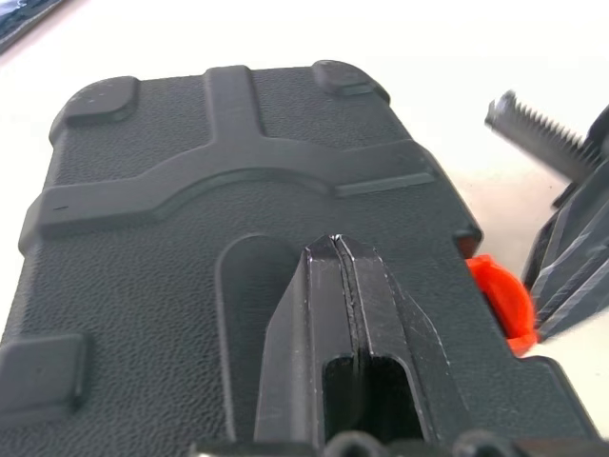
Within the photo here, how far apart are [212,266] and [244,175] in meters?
0.036

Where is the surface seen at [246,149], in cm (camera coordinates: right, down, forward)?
(-2.0, -2.8, 13.2)

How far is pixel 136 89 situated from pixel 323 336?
0.141 m

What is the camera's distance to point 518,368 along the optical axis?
0.098 m

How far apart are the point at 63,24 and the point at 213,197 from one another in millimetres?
271

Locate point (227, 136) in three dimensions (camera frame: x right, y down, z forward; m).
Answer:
(-0.028, -0.034, 0.136)

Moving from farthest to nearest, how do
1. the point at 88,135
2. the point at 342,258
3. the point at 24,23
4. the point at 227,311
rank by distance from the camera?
the point at 24,23 > the point at 88,135 > the point at 227,311 > the point at 342,258

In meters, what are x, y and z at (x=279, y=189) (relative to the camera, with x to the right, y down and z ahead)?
(-0.008, -0.013, 0.124)

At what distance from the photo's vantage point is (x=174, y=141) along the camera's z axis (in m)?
0.136

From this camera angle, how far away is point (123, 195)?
0.381 ft

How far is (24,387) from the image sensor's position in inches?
3.29

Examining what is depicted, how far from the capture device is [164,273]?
10.2 cm

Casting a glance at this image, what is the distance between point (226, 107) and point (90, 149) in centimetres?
5.2

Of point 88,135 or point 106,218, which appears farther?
point 88,135

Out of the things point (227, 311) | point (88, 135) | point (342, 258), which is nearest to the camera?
point (342, 258)

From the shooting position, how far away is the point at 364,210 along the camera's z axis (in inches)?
4.84

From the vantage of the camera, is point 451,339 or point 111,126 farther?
point 111,126

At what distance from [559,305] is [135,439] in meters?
0.113

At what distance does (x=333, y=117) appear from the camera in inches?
6.01

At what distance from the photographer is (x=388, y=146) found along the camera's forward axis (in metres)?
0.141

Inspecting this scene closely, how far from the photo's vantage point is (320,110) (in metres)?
0.155

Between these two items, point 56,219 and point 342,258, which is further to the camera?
point 56,219
